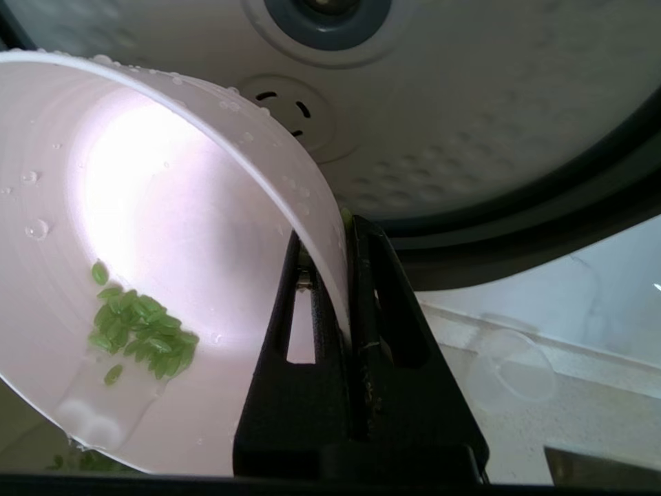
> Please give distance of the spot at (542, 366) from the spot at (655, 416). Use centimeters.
roughly 14.8 cm
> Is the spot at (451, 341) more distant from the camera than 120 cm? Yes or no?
no
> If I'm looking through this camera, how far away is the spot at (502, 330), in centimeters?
roughly 49.5 cm
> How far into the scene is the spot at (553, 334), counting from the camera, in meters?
roughly 0.496 m
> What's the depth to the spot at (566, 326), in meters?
roughly 0.489 m
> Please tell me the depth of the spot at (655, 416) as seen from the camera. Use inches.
roughly 21.0 in
